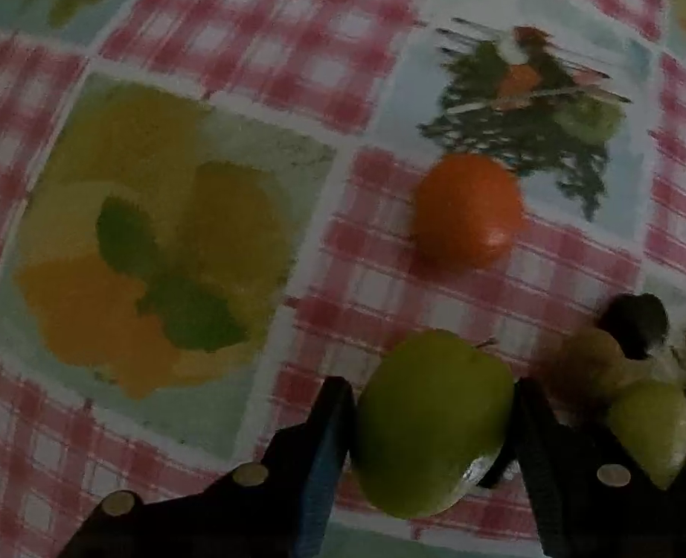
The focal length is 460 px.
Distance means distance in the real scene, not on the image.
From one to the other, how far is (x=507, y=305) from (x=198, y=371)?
0.11m

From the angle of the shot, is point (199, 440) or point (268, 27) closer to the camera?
point (199, 440)

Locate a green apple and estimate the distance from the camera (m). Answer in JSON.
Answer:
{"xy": [431, 425], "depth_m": 0.102}

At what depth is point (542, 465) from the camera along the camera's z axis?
0.08 m

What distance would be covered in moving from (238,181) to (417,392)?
3.88 inches

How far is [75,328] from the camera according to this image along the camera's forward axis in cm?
14.8

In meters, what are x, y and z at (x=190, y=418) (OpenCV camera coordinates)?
(-0.053, 0.047, 0.146)

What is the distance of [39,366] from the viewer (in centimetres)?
14.4

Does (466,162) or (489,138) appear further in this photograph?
(489,138)

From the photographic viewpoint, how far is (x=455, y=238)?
0.13 m

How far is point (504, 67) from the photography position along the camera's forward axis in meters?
0.17

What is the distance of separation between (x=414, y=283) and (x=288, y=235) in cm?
4.7

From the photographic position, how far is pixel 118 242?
0.502 ft

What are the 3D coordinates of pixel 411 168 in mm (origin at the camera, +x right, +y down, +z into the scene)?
(24, -40, 163)

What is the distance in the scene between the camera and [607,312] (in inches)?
5.93

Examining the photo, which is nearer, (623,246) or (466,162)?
(466,162)

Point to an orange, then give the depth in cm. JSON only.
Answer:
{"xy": [468, 211], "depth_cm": 13.1}

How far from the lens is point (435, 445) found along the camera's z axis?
101 millimetres

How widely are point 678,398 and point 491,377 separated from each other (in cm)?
8.2
